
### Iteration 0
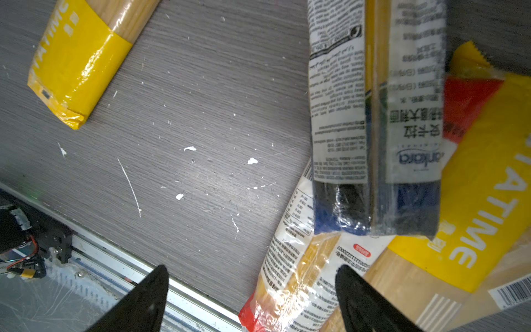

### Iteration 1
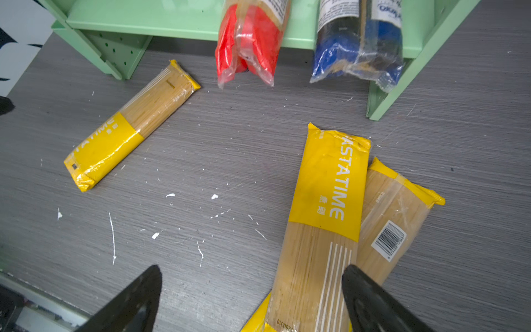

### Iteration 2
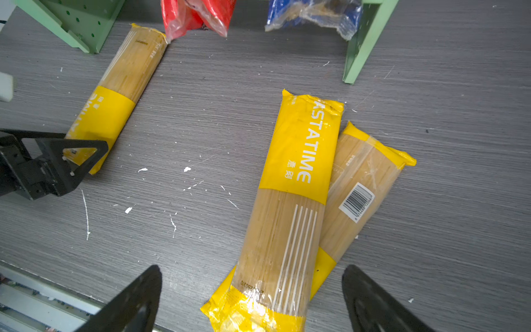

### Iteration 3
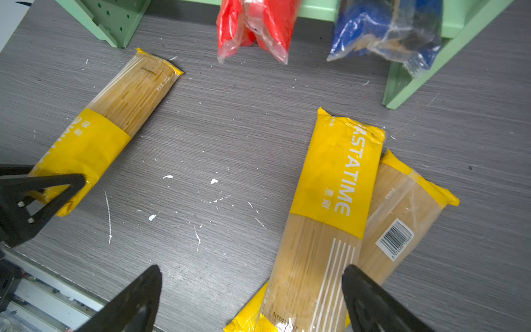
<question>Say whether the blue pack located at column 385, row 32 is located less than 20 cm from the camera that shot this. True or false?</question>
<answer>true</answer>
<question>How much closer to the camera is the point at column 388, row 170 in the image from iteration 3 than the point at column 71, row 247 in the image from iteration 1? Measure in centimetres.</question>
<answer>7.2</answer>
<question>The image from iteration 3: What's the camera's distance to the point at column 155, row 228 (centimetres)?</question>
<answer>27.4</answer>
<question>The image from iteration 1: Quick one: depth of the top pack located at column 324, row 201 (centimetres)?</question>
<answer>22.9</answer>
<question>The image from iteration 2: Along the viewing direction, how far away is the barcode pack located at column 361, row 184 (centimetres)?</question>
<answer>21.8</answer>
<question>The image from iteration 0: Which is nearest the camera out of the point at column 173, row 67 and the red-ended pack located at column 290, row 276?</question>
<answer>red-ended pack located at column 290, row 276</answer>
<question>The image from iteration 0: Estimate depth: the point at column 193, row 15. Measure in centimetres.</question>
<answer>18.4</answer>
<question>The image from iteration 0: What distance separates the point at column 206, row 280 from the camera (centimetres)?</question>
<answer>25.1</answer>
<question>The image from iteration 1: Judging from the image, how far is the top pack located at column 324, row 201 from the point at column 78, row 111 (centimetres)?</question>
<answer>51.8</answer>
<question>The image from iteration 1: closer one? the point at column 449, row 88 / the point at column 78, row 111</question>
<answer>point at column 449, row 88</answer>
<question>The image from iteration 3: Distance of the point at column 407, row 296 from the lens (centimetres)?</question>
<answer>21.4</answer>
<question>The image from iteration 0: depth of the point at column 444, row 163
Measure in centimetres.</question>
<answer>12.9</answer>
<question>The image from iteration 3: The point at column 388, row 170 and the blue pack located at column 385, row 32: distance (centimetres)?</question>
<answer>15.2</answer>
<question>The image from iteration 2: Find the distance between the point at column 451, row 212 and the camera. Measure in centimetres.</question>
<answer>22.2</answer>
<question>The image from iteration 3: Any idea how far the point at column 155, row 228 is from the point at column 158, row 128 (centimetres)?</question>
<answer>15.3</answer>
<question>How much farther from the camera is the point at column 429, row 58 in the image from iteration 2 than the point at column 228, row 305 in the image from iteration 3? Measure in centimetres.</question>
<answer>4.1</answer>
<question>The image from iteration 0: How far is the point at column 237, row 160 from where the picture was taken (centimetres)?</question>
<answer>20.5</answer>
